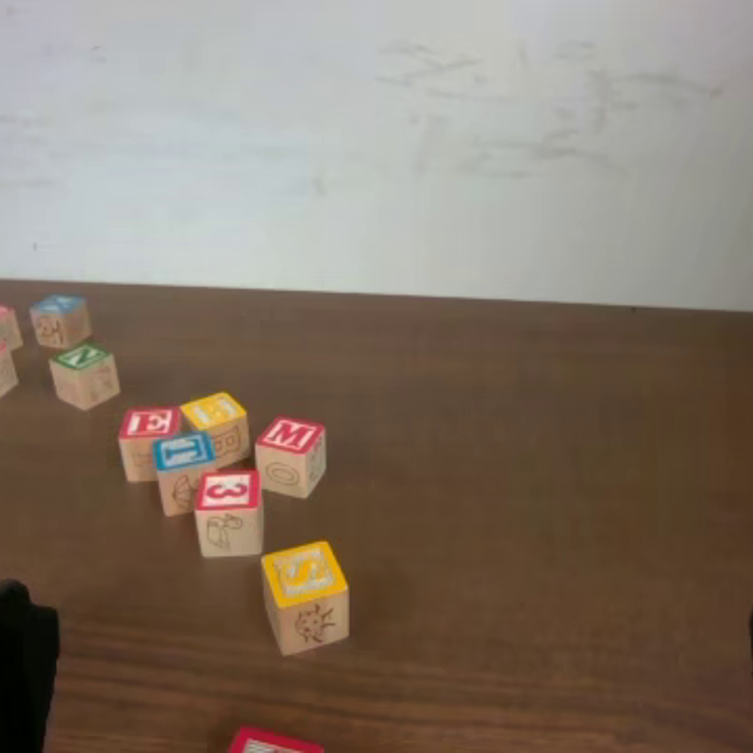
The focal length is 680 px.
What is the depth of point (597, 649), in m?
0.29
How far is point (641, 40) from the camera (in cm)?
51.5
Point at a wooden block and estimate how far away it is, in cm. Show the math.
Pixel: (293, 440)
Edge pixels: (284, 492), (298, 420)
Size in the image = sqrt((298 - 284)^2 + (492 - 420)^2) = 73 px
Physical size: about 4.1 cm
Depth = focal length * physical size / size in the image = 680 * 4.1 / 73 = 38.2 cm
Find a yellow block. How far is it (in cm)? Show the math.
Pixel: (302, 572)
Edge pixels: (269, 583), (338, 564)
Size in the image = sqrt((338 - 269)^2 + (583 - 564)^2) = 72 px
Physical size: about 3.0 cm
Depth = focal length * physical size / size in the image = 680 * 3.0 / 72 = 28.3 cm
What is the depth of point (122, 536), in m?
0.35
